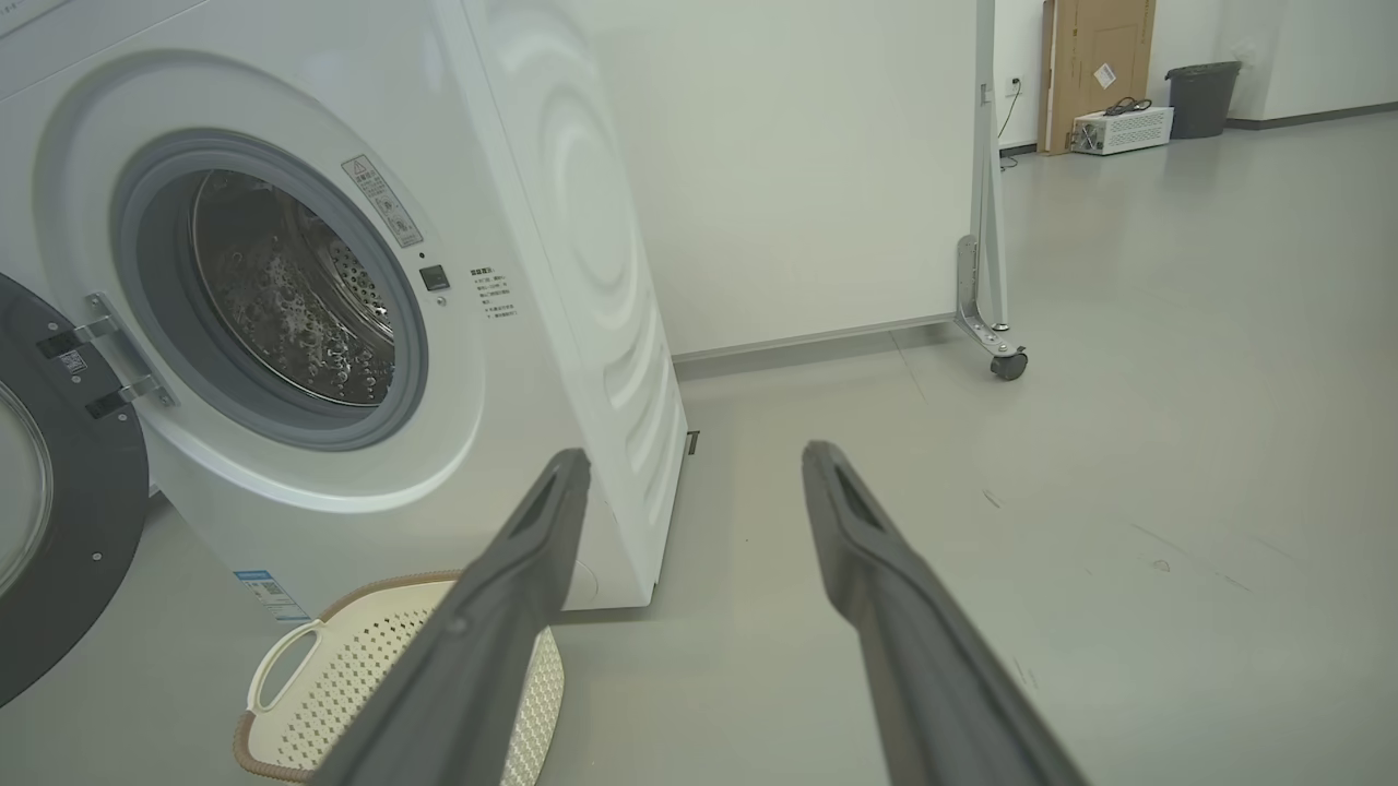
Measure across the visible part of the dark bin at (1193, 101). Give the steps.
Physical span ≈ 27.6 cm
Edge pixels: (1169, 104), (1231, 98)
Span in the image = √((1231 − 1169)² + (104 − 98)²) = 62 px
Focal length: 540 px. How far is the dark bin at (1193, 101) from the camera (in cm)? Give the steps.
Depth = focal length × physical span ÷ span in the image = 540 × 27.6 ÷ 62 = 240.4 cm
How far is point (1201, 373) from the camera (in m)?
0.838
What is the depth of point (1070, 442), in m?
0.771
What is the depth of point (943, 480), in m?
0.760
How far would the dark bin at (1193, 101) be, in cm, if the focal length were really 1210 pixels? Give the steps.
Depth = focal length × physical span ÷ span in the image = 1210 × 27.6 ÷ 62 = 538.6 cm
